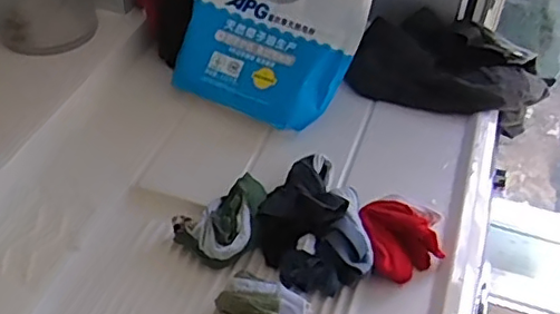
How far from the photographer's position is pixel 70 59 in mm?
1035

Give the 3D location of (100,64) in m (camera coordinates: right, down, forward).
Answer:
(-0.290, -0.151, 1.050)

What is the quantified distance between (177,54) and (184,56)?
5.1 centimetres

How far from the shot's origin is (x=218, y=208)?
0.80 m

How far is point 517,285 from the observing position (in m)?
1.93

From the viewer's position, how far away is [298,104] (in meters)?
0.94

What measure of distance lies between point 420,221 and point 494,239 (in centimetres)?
123.8

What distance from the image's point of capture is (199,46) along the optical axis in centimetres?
98.0

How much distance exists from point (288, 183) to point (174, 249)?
0.16 m

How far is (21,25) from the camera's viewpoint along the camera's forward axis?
1.01 meters

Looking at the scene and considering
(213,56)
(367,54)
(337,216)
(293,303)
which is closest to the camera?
(293,303)

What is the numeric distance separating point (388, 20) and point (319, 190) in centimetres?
44.7

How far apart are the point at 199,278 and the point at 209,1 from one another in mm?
434

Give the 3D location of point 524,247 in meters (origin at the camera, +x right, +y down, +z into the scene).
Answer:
(0.720, 0.267, 1.884)

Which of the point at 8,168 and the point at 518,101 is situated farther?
the point at 518,101

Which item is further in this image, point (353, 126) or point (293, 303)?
point (353, 126)

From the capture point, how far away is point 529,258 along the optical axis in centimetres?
189.5

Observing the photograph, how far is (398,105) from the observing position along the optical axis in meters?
1.03

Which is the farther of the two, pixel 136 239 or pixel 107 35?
pixel 107 35

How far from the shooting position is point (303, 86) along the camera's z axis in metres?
0.94

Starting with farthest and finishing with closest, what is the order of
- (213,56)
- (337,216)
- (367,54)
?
(367,54)
(213,56)
(337,216)

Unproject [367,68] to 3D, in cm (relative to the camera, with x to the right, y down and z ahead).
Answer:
(14.2, -14.4, 104.5)

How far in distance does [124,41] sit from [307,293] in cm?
56.1
